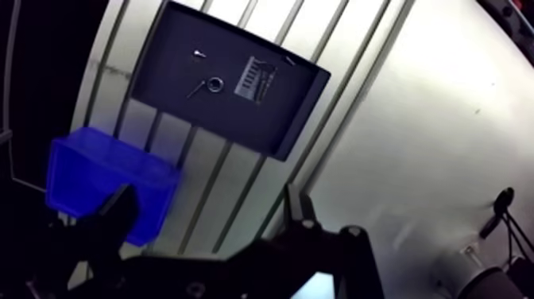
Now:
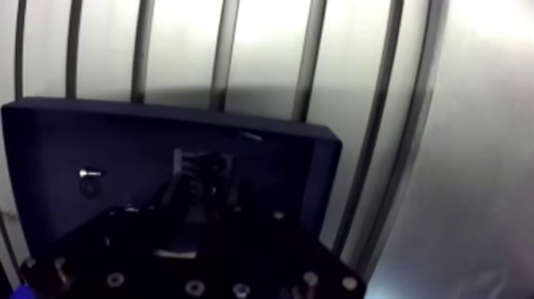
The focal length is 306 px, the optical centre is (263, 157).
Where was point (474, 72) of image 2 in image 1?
[405, 69]
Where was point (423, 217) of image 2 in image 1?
[362, 137]
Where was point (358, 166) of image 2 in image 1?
[333, 97]
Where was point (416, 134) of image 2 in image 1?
[366, 88]
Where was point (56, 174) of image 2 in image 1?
[173, 49]
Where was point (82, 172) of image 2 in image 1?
[196, 52]
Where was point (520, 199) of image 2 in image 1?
[426, 156]
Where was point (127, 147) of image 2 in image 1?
[226, 47]
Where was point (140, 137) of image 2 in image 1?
[235, 44]
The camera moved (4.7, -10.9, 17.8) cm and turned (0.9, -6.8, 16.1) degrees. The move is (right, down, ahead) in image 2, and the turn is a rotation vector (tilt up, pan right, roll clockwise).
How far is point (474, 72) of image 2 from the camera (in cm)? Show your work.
In image 1: (405, 69)
Lens distortion: too large to triangulate
Depth ~ 16.5 cm
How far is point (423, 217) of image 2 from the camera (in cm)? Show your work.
In image 1: (362, 137)
Lens distortion: too large to triangulate
Depth ~ 20.2 cm
